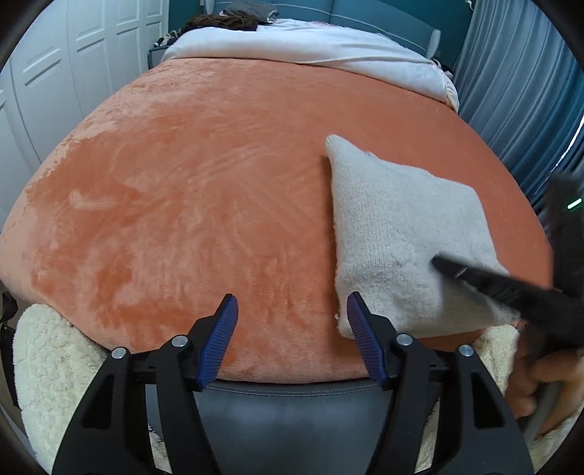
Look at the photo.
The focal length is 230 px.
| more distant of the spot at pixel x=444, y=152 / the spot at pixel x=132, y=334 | spot at pixel x=444, y=152 |
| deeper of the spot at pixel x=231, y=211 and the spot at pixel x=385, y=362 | spot at pixel x=231, y=211 |
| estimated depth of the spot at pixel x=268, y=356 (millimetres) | 168 |
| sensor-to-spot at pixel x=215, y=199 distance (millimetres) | 251 |
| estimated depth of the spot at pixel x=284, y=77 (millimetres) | 561 |
